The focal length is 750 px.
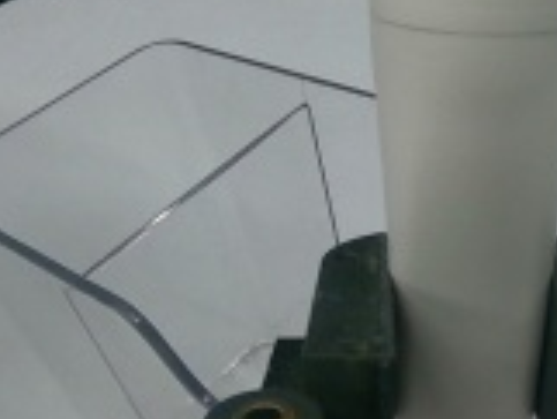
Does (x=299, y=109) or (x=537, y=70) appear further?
(x=299, y=109)

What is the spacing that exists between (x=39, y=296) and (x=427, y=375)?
7.1 cm

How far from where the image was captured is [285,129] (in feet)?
0.492

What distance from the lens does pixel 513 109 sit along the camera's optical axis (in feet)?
0.230

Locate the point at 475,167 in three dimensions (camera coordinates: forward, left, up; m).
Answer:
(0.073, -0.020, 0.004)

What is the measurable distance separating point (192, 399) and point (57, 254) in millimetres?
58

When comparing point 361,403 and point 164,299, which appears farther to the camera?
point 164,299

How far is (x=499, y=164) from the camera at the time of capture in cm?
7.3

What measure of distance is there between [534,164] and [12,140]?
0.110 meters

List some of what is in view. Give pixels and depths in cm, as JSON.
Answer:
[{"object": "white tube", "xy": [475, 167], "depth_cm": 7.3}]

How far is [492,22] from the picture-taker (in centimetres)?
6.6

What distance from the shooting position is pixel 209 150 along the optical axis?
0.174 metres

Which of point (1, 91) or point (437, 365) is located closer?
point (437, 365)

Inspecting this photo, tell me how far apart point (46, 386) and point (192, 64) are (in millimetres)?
127

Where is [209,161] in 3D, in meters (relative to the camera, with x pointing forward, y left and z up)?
(0.175, 0.015, 0.011)

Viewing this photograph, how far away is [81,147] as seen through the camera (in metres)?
0.161

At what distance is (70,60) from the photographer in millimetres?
427

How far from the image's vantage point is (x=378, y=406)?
7.0cm
